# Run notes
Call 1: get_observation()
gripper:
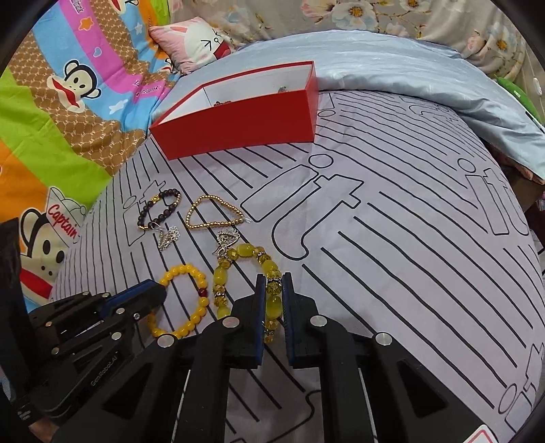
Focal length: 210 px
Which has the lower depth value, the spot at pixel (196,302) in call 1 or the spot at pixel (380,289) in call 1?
The spot at pixel (380,289) in call 1.
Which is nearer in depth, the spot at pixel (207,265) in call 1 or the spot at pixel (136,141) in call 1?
The spot at pixel (207,265) in call 1.
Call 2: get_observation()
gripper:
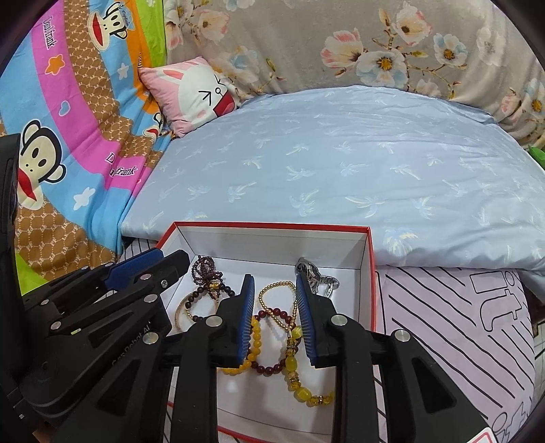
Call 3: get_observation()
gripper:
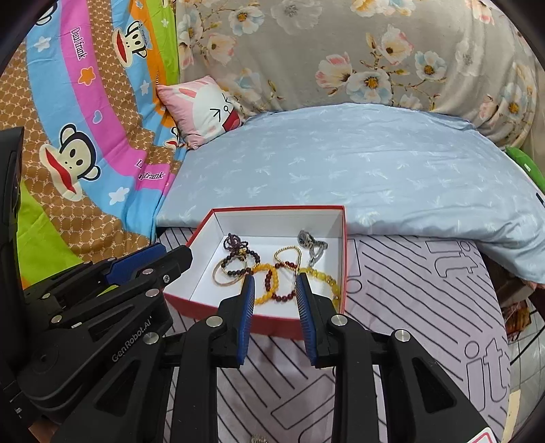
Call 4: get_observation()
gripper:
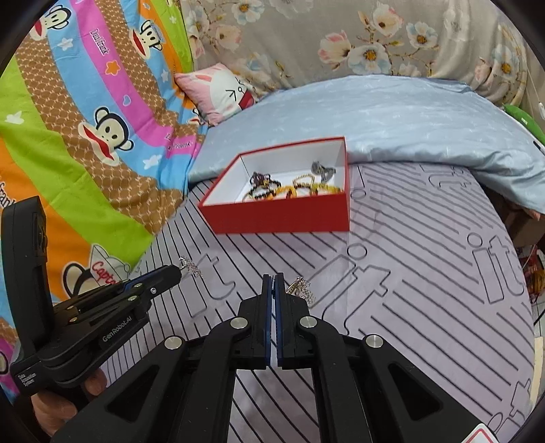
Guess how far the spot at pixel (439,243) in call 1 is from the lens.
I'd say 12.4 cm.
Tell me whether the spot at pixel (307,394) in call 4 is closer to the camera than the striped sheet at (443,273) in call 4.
yes
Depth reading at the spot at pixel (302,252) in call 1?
15.3 cm or so.
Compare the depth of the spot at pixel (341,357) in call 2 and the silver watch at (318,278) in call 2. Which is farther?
Probably the silver watch at (318,278) in call 2.
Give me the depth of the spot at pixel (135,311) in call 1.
The depth is 11.6 cm.
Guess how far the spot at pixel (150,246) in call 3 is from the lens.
The camera is 14.6 cm from the spot at pixel (150,246) in call 3.
